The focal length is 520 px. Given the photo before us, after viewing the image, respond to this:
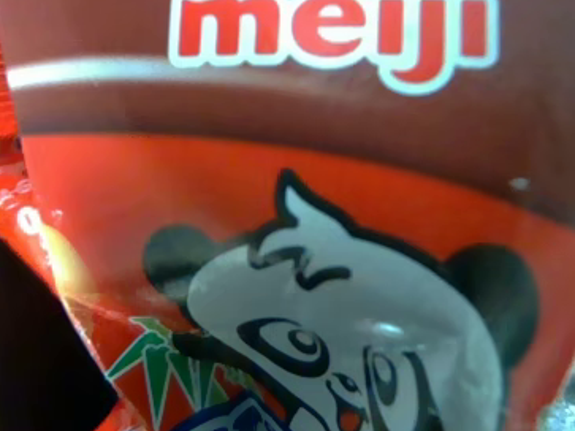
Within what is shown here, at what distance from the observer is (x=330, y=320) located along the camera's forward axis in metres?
0.07

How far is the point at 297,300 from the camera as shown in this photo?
0.07 metres

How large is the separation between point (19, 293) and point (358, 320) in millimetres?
95

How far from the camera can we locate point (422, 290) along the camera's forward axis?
0.213 ft

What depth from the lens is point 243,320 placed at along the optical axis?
0.07 m

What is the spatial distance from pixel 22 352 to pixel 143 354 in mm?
74

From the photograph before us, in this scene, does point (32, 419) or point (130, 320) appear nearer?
point (130, 320)

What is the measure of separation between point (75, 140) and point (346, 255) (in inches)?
1.53

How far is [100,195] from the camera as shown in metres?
0.07

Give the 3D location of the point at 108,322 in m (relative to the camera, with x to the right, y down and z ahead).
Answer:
(-0.025, 0.015, 0.072)

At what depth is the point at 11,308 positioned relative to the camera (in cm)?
12.4

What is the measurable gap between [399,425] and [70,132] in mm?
58

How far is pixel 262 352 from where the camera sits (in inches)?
2.70

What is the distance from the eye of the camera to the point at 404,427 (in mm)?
65

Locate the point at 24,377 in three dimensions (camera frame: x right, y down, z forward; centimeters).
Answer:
(-6.6, 4.1, 13.0)

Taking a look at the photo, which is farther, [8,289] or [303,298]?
[8,289]

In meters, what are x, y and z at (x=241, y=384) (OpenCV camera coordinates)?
(-0.006, 0.023, 0.070)

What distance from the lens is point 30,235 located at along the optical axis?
103 mm

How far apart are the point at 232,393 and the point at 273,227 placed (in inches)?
0.94
